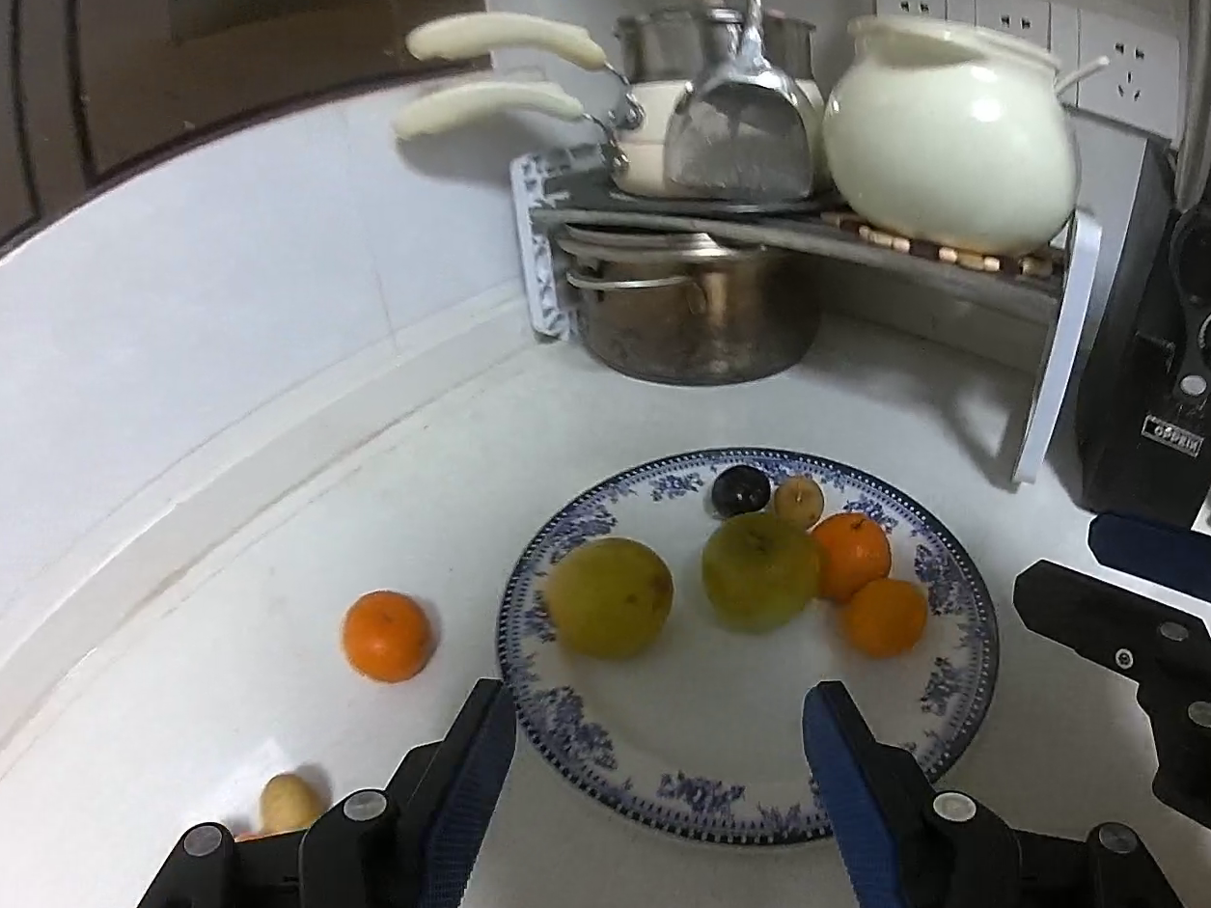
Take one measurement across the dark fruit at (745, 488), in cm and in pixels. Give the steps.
Actual size ≈ 3.1 cm
Endpoints: (710, 497), (770, 483)
Size in the image = √((770 - 710)² + (497 - 483)²) = 62 px
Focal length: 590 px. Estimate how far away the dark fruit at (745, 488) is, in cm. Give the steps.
Distance from the camera = focal length · actual size / size in the image = 590 · 3.1 / 62 = 29.5 cm
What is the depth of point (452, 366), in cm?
42.5
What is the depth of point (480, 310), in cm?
43.8
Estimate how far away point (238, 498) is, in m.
0.317
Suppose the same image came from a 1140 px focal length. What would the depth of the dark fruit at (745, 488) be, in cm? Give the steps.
Distance from the camera = focal length · actual size / size in the image = 1140 · 3.1 / 62 = 57.0 cm
